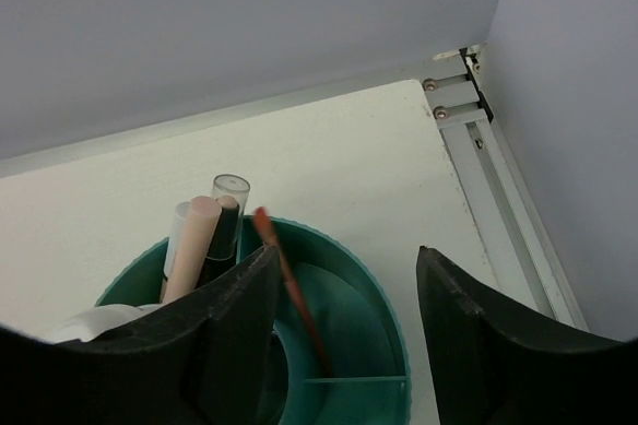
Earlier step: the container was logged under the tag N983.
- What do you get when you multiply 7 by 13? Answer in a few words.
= It is 91
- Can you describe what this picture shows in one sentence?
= Two black gripper fingers are over a teal divided container holding several stick-like items on a white surface, with grey panels and a metal rail behind.
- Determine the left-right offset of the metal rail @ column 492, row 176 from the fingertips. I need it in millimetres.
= right by 111
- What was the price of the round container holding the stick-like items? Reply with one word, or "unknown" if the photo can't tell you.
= Unknown
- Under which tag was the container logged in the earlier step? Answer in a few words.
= Tag N983
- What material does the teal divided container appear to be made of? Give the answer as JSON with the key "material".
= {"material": "plastic"}
